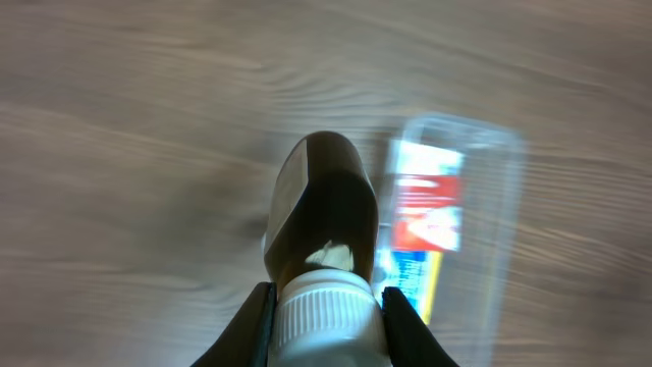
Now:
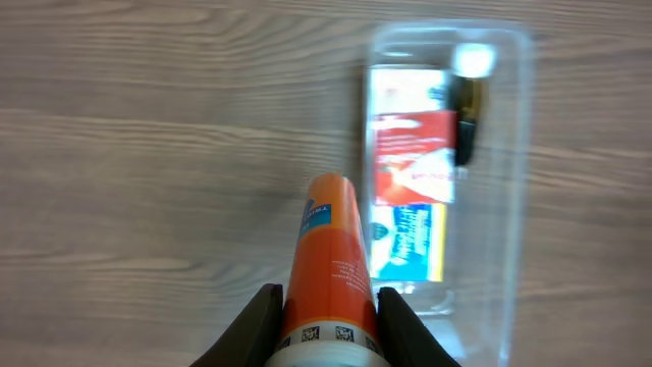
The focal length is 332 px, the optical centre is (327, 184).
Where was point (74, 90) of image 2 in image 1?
[121, 106]
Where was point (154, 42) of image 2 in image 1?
[208, 79]
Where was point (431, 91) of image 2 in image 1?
[446, 167]
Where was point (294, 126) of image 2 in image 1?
hidden
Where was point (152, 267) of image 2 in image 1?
[158, 286]
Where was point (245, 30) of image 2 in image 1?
[291, 84]
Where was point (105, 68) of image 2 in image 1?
[156, 93]
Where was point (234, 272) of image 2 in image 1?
[240, 299]
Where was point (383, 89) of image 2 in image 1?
[404, 156]
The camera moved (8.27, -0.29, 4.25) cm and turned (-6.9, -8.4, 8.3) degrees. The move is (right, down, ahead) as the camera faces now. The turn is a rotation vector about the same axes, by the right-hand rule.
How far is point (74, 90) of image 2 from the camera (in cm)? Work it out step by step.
Match in image 1: (121, 106)
Lens distortion: small
Without the rotation = (121, 106) rotated by (6.9, 8.4, -8.3) degrees = (167, 97)
Shift in x = 167 - 74 = 93 px
Pixels from centre = 167 - 327 = -160 px
Depth = (focal length · move right - pixels from centre · move ahead) / shift = (332 · 8.27 - (-160) · 4.25) / 93 = (2745.64 - (-680)) / 93 = 3425.64 / 93 = 36.8 cm
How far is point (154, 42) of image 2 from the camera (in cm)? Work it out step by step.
Match in image 1: (208, 79)
Lens distortion: small
Without the rotation = (208, 79) rotated by (6.9, 8.4, -8.3) degrees = (240, 54)
Shift in x = 240 - 154 = 86 px
Pixels from centre = 240 - 327 = -87 px
Depth = (focal length · move right - pixels from centre · move ahead) / shift = (332 · 8.27 - (-87) · 4.25) / 86 = (2745.64 - (-369.75)) / 86 = 3115.39 / 86 = 36.2 cm
